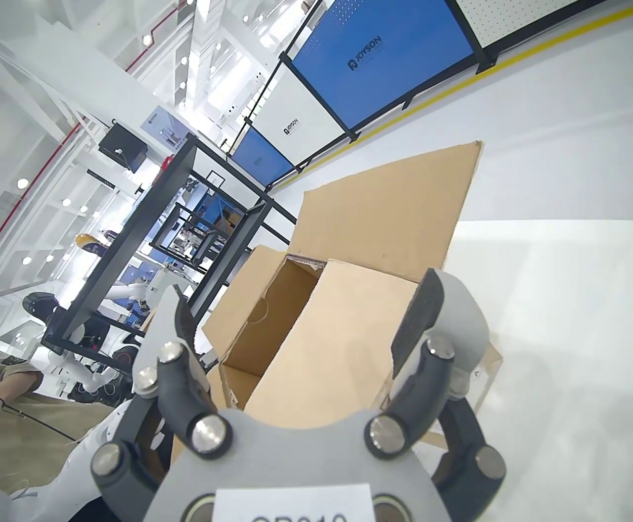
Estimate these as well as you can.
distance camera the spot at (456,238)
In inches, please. 14.3 inches
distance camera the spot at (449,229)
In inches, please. 7.3 inches
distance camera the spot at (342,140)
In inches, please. 118.7 inches
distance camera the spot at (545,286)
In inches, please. 9.7 inches
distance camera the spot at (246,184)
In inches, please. 33.8 inches
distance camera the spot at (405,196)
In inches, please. 9.4 inches
